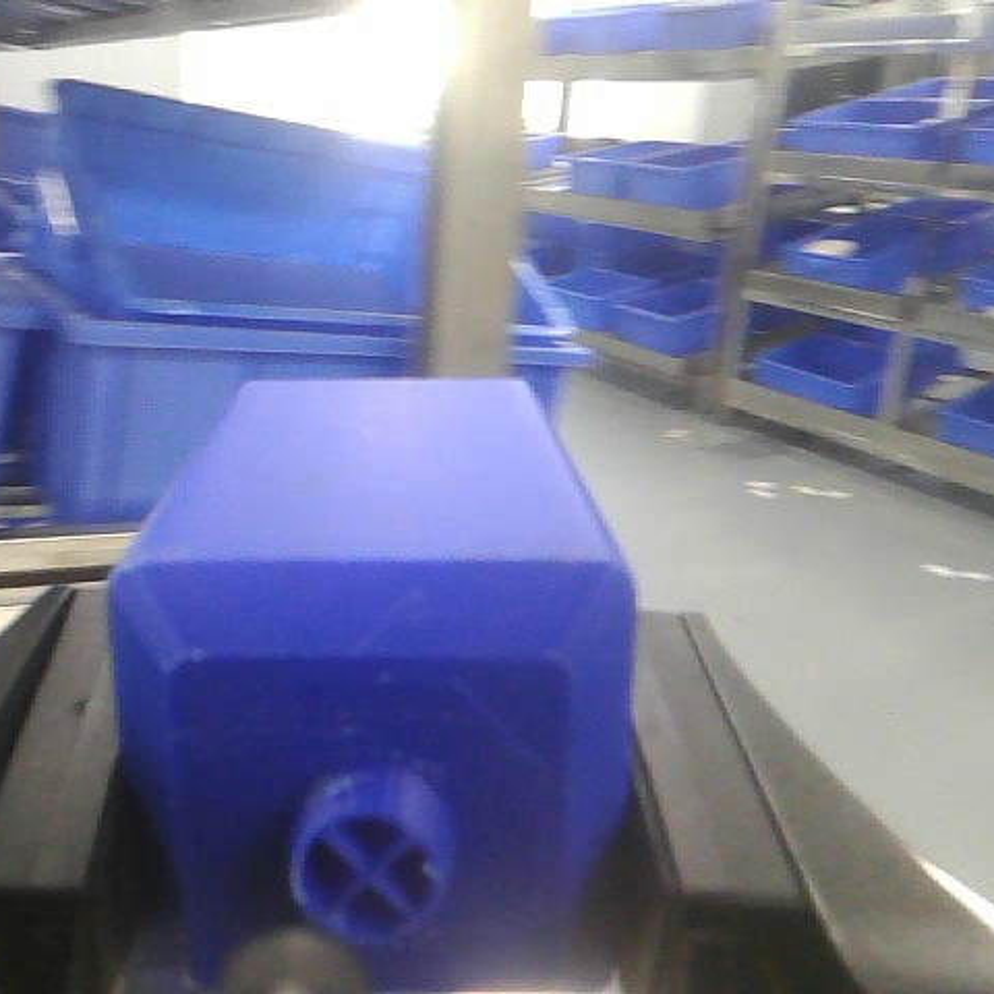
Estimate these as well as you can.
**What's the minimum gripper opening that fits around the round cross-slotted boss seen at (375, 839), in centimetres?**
1.2 cm

